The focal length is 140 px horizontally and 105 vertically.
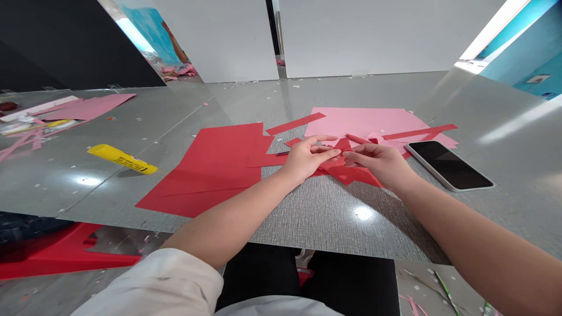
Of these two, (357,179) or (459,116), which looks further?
(459,116)

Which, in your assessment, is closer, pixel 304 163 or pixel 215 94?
pixel 304 163

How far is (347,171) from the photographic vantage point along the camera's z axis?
0.927 ft

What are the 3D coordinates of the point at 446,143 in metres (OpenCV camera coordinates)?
(0.392, -0.046, 0.296)

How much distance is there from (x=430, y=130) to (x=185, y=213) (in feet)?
2.073

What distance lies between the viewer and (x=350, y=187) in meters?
0.261

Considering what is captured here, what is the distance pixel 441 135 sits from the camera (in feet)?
1.059

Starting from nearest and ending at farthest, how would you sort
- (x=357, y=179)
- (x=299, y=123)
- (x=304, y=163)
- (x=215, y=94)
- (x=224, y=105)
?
1. (x=304, y=163)
2. (x=357, y=179)
3. (x=299, y=123)
4. (x=224, y=105)
5. (x=215, y=94)

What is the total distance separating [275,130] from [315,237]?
0.358m

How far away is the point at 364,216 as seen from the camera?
0.220m

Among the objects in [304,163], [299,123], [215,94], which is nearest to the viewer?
[304,163]

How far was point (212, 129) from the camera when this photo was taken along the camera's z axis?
469mm

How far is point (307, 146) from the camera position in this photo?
0.745 ft

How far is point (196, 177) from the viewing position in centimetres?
32.3

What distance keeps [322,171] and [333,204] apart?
88 millimetres

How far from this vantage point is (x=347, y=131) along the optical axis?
0.381m

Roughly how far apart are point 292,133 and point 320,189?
0.230m

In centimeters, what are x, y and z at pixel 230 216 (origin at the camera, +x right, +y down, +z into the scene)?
(-6.5, 10.1, 18.8)

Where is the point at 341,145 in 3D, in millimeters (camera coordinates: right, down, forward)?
(104, -29, 229)

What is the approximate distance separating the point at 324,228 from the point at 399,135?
0.355m

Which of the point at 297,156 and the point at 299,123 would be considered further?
the point at 299,123

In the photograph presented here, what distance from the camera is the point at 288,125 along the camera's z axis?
44.0 centimetres

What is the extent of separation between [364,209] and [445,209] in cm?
10.3
